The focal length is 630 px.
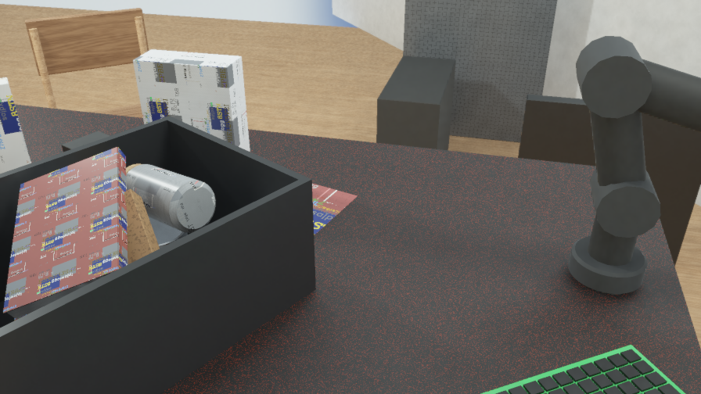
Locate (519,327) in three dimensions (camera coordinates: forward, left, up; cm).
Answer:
(79.2, -21.1, -16.4)

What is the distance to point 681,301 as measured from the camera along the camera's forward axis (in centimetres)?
83.6

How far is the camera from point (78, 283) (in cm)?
65.3

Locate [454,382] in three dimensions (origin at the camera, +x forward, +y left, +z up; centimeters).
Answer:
(71.3, -11.7, -20.9)

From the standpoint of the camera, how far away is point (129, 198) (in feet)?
2.409

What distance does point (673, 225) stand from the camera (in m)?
2.342

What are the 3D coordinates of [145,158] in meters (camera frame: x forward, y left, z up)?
(0.925, 0.300, 0.057)

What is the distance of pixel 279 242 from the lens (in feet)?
2.516

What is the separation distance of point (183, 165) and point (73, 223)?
0.850ft

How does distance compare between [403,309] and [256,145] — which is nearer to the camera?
[403,309]

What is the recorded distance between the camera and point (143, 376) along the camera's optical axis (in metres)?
0.672

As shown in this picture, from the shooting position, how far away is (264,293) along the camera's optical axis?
0.778m

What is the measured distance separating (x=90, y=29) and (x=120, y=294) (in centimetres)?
210.7

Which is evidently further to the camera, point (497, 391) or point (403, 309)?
point (403, 309)

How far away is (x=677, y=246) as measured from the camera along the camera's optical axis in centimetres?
237.8

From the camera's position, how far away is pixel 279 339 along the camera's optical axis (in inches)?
30.48

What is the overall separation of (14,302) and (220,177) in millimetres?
317

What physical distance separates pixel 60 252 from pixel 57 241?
1.9cm

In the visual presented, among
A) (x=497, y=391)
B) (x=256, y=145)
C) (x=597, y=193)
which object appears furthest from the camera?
(x=256, y=145)

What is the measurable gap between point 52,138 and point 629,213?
3.545 feet

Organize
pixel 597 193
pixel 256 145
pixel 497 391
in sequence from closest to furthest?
pixel 497 391, pixel 597 193, pixel 256 145

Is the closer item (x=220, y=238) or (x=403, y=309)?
(x=220, y=238)

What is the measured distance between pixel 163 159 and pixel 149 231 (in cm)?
25.0
